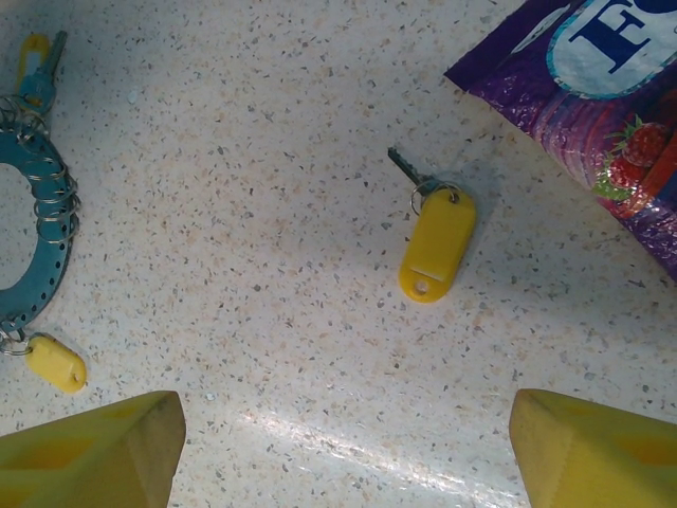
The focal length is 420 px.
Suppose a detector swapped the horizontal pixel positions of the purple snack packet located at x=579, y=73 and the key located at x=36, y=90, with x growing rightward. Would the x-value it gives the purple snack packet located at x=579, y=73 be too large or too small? Too small
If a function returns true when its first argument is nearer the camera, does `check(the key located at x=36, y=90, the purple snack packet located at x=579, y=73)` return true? No
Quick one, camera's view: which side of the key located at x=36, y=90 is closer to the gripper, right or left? Right
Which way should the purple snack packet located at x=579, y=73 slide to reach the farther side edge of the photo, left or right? Left
